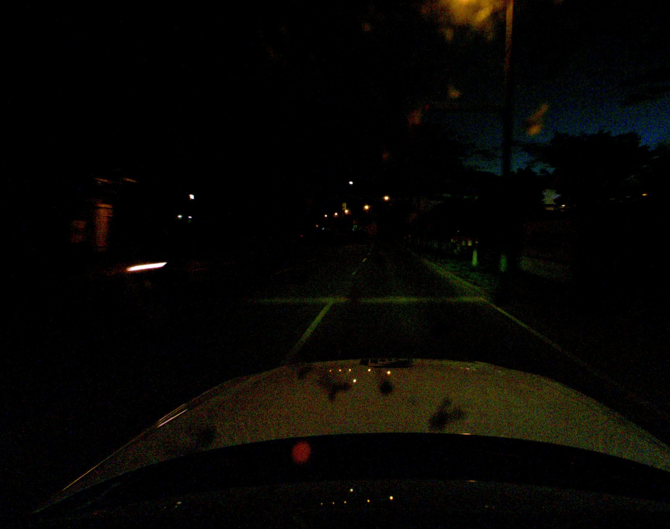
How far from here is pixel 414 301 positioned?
726cm

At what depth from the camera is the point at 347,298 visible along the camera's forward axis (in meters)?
7.95

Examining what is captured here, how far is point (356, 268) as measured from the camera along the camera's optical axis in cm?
1465

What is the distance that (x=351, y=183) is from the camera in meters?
41.0

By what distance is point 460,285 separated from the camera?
9270mm

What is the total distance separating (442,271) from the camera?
42.3ft

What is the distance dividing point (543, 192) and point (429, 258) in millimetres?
28010

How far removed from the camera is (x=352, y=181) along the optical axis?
40.7 m

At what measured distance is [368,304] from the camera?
7.33 m

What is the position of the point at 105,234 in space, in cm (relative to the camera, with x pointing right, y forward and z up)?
(-938, 1512, 129)

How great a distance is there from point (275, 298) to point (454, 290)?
455 centimetres

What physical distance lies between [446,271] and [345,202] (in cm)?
3873

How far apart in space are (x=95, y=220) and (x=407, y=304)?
47.6ft

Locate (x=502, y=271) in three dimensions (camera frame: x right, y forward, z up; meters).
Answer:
(5.85, 10.71, -0.26)

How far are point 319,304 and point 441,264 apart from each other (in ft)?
29.9

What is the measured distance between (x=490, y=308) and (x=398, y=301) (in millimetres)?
1957

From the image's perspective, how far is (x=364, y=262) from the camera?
17368mm

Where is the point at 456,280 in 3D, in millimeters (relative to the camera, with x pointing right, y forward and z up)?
(3958, 10242, -545)
